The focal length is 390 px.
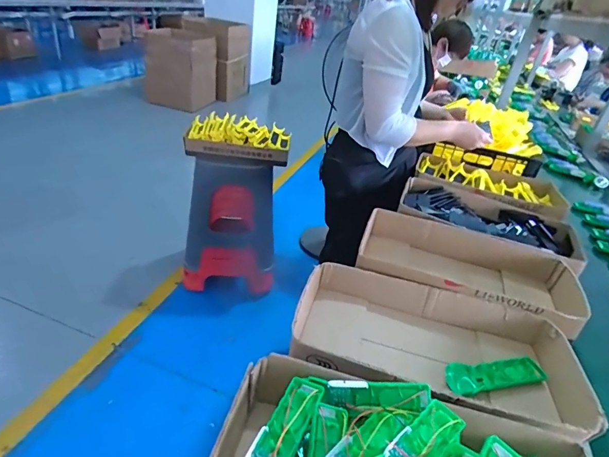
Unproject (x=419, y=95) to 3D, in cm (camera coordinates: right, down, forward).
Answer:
(31.4, -36.5, 108.9)

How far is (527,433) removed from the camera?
1.619ft

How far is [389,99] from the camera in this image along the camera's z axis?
1.060 m

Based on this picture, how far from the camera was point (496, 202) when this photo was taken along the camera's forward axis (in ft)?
3.672

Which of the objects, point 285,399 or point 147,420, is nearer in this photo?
point 285,399

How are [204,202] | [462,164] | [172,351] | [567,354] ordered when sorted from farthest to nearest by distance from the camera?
[204,202] → [172,351] → [462,164] → [567,354]

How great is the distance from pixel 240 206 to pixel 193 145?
1.107 feet

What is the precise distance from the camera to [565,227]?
103.4cm

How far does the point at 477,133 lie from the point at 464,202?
0.190 meters

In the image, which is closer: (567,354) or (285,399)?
(285,399)

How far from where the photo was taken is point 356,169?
1.141 m

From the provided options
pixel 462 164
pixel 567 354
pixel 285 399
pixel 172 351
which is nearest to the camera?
pixel 285 399

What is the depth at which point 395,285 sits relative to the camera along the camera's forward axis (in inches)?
29.57

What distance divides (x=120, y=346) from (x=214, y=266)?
508 mm

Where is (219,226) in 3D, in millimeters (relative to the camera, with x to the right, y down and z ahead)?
(-392, -11, 1803)

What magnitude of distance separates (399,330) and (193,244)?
4.536 feet

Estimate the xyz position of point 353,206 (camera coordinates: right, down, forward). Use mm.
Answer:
(150, -69, 1223)

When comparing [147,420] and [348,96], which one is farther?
[147,420]

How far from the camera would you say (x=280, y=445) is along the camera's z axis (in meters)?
0.420

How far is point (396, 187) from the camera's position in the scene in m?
1.174

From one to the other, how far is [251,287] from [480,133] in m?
1.170

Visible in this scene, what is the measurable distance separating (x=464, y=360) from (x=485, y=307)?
11.3cm

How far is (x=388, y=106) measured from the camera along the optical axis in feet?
3.502
